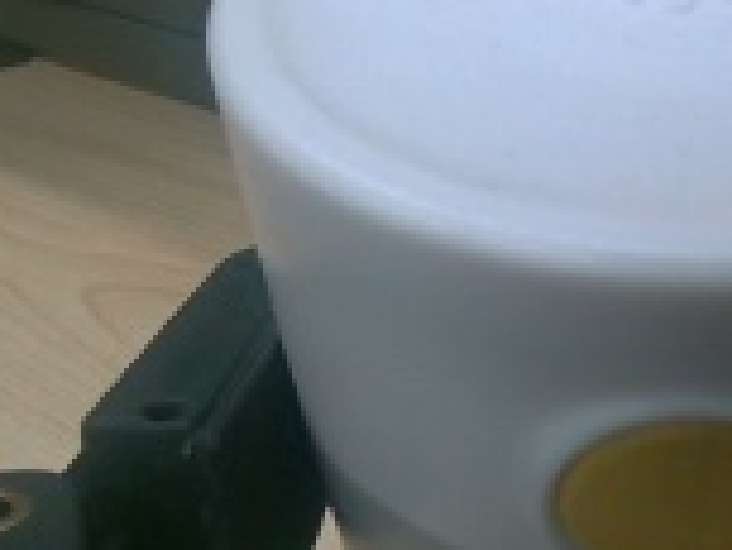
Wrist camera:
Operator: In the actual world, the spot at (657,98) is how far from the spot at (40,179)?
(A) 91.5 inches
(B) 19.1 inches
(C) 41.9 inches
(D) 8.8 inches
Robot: D
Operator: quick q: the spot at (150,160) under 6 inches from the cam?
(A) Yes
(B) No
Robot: B
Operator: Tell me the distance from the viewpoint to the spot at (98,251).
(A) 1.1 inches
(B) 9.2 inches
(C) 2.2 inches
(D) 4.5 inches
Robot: B
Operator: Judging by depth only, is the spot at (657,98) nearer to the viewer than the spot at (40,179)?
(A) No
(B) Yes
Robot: B
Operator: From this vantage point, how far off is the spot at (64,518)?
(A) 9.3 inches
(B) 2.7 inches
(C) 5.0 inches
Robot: B
